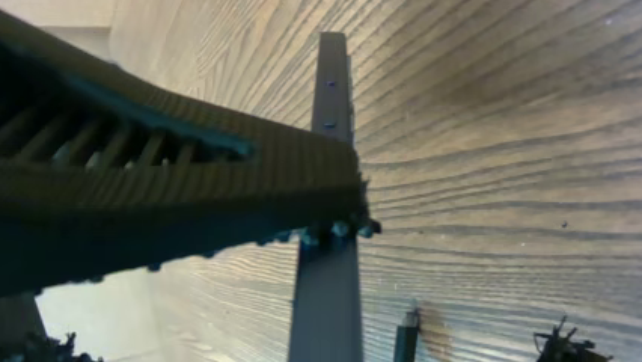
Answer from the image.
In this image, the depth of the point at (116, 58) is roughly 845 mm.
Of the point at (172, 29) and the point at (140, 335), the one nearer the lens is the point at (172, 29).
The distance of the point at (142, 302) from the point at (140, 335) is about 62 mm.
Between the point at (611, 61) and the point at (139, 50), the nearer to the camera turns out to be the point at (611, 61).
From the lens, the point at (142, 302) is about 921 mm away.
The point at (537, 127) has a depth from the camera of 169 mm.
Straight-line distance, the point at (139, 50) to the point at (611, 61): 651 mm.
